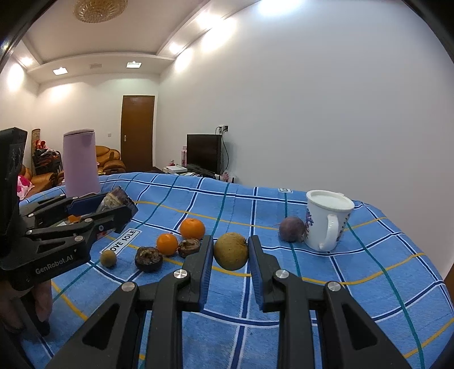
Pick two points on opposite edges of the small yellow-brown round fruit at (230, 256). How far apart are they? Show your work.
Physical size ≈ 2.6 cm
Opposite edges: (230, 232), (230, 270)
Apparent size = 270 - 232 = 38 px
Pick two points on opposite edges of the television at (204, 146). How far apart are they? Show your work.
Physical size ≈ 43.2 cm
Opposite edges: (204, 134), (204, 169)
Apparent size = 169 - 134 = 35 px
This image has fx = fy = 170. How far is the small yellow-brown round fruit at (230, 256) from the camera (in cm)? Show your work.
Distance from the camera = focal length * physical size / apparent size = 170 * 2.6 / 38 = 11.6 cm
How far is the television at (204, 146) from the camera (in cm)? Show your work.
Distance from the camera = focal length * physical size / apparent size = 170 * 43.2 / 35 = 209.8 cm
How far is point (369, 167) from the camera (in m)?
0.84
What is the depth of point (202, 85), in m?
2.13
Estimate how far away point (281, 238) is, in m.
0.32
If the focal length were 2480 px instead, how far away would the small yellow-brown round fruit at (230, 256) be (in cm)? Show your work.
Distance from the camera = focal length * physical size / apparent size = 2480 * 2.6 / 38 = 169.7 cm
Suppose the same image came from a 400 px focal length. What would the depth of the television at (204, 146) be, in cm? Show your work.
Distance from the camera = focal length * physical size / apparent size = 400 * 43.2 / 35 = 493.7 cm
